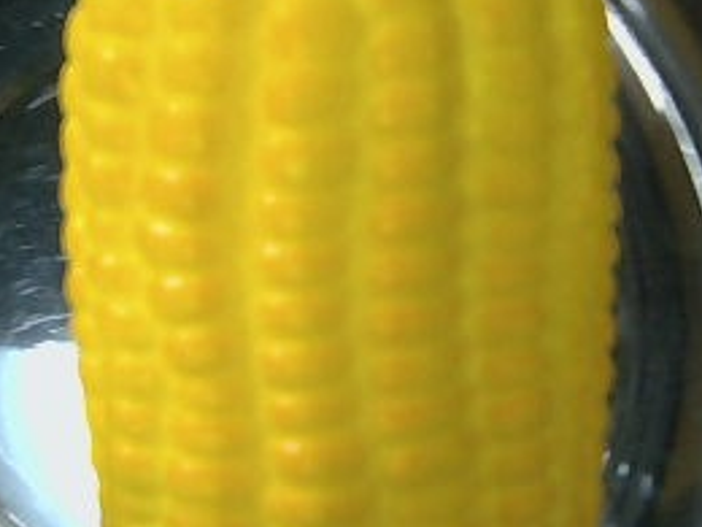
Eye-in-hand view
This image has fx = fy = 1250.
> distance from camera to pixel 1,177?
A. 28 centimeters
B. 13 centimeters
A
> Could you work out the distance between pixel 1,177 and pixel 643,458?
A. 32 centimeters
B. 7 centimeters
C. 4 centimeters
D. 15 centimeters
D
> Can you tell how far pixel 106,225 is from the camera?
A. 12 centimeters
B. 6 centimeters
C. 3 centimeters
A
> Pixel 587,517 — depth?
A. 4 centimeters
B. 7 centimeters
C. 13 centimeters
C
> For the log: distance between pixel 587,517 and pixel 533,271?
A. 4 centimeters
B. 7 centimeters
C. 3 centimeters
C
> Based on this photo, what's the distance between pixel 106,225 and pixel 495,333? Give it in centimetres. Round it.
4 centimeters.
